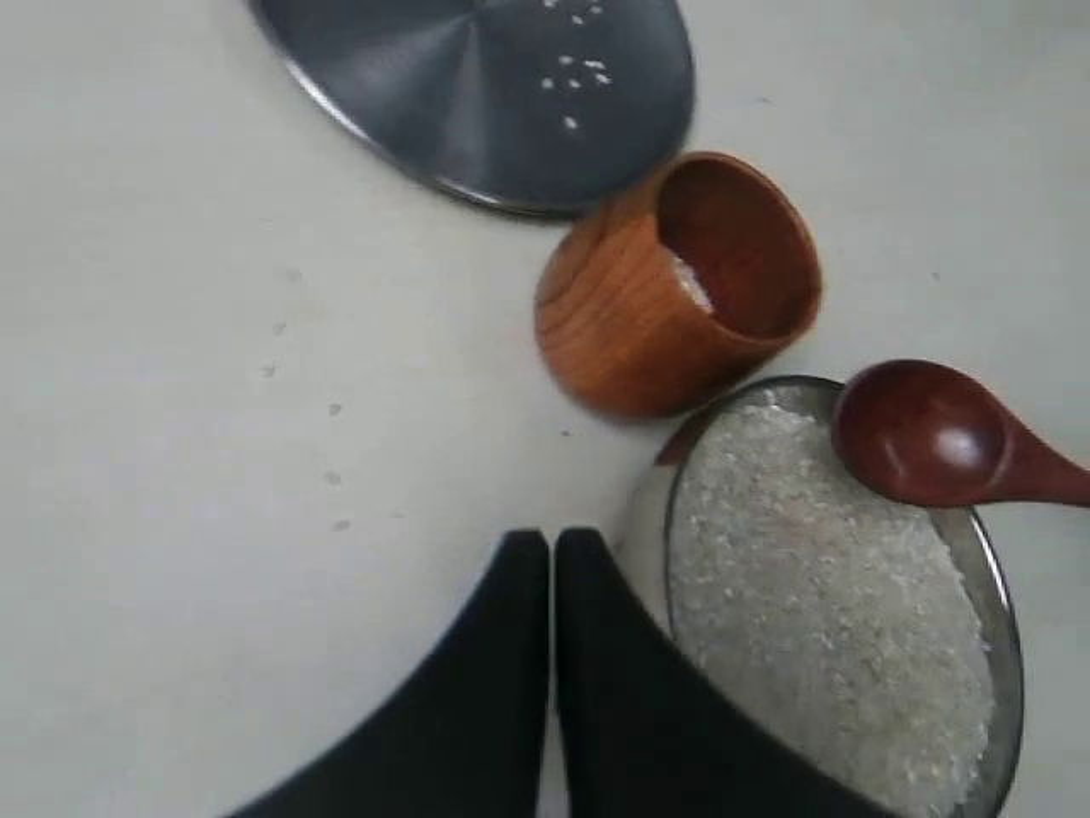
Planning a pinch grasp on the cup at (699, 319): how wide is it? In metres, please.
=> Just about 0.066 m.
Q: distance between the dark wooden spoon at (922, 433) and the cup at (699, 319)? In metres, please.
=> I'd say 0.077 m.
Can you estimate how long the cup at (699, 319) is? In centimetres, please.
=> I'd put the cup at (699, 319) at 9.3 cm.
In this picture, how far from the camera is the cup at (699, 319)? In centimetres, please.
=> Its depth is about 23.0 cm.
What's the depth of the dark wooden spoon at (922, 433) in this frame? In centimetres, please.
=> Somewhere near 24.7 cm.
